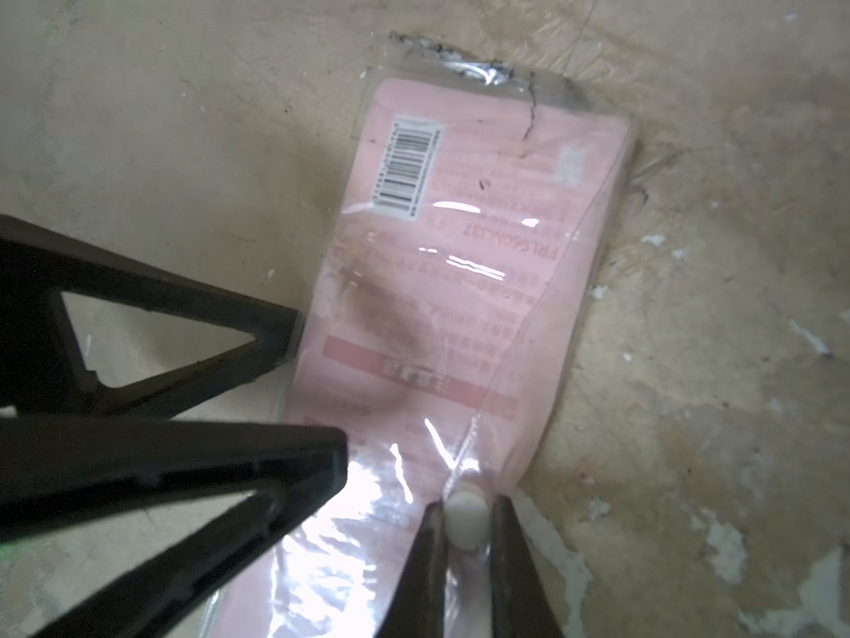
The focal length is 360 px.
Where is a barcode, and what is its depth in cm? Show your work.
Location: (400, 182)
Edge pixels: (391, 215), (419, 121)
Size in the image = sqrt((419 - 391)^2 + (215 - 121)^2) = 98 px
Real size: about 2.9 cm
Distance from the camera = focal length * real size / size in the image = 360 * 2.9 / 98 = 10.7 cm
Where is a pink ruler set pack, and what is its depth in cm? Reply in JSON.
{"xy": [482, 193], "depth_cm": 10.2}
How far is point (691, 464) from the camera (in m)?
0.090
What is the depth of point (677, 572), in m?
0.089
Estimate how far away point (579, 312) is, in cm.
10.0
